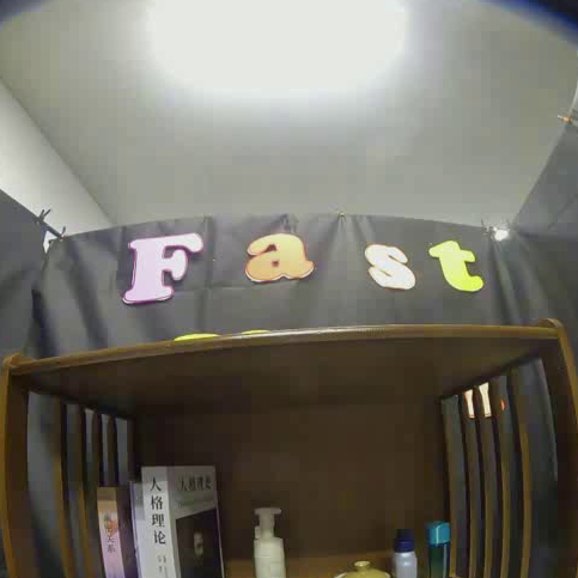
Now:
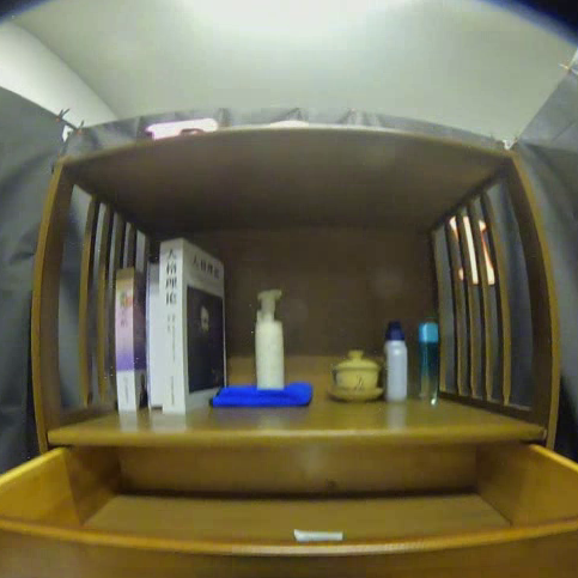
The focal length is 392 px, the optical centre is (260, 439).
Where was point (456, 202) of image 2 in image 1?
[473, 378]
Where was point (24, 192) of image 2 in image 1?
[4, 318]
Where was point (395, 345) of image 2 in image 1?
[404, 556]
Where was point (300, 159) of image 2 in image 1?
[301, 364]
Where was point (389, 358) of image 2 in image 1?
[398, 569]
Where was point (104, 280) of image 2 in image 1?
[83, 497]
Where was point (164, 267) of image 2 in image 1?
[148, 497]
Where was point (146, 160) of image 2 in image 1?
[122, 369]
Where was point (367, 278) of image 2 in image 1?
[372, 462]
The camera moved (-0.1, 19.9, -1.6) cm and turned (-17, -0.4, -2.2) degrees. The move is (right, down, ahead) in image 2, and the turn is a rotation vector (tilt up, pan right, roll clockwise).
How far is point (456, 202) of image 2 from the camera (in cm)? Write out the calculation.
Match in image 1: (473, 378)
Lens distortion: too large to triangulate
Depth by eye ≈ 43.6 cm
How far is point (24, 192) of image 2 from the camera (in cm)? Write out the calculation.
Match in image 1: (4, 318)
Lens distortion: too large to triangulate
Depth by eye ≈ 81.4 cm
